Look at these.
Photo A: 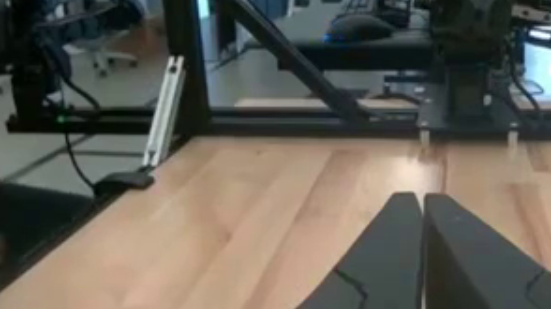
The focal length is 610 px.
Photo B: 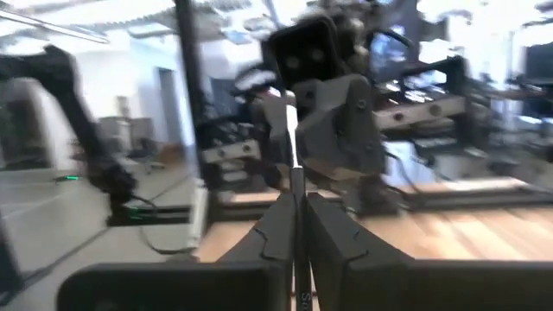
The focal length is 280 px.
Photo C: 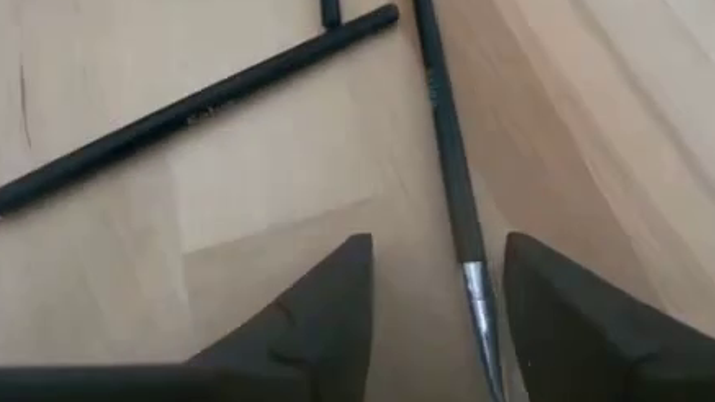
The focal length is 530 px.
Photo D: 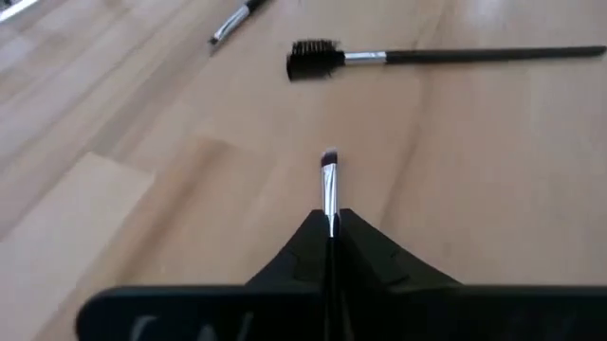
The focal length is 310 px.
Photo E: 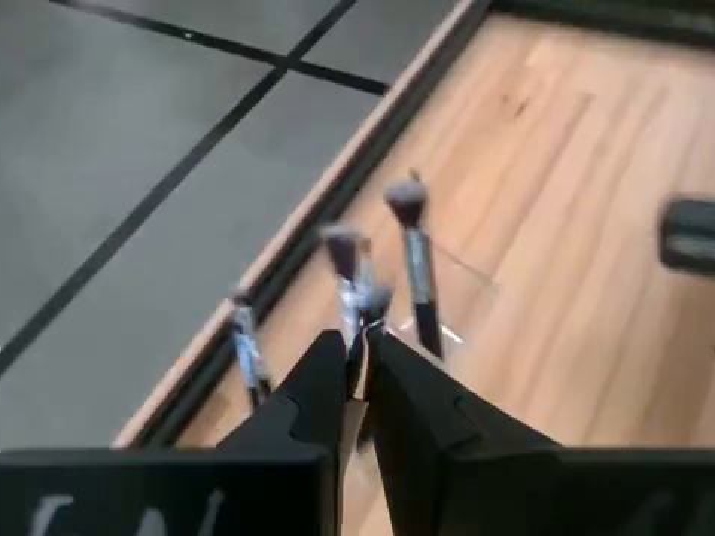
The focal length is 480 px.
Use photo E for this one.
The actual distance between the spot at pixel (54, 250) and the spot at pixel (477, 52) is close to 148cm.
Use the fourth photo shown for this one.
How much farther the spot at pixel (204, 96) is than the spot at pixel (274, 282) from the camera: 7cm.
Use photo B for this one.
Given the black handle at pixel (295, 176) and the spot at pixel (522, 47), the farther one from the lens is the spot at pixel (522, 47).
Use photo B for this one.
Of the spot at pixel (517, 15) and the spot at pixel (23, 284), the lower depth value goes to the spot at pixel (23, 284).
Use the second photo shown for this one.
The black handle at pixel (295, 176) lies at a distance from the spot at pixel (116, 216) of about 69cm.
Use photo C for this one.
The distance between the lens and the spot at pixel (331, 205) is 12cm.
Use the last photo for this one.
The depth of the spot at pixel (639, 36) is 48cm.
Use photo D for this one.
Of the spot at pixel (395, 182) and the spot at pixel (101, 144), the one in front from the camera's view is the spot at pixel (395, 182).
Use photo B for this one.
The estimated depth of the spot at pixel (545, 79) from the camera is 350cm.
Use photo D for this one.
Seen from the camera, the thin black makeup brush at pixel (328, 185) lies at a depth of 10cm.
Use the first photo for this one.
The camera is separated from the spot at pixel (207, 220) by 59cm.
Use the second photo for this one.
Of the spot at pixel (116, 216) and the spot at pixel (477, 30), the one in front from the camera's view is the spot at pixel (116, 216).
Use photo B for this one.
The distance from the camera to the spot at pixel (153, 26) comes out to 469cm.
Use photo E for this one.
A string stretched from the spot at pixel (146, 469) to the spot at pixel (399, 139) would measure 43cm.
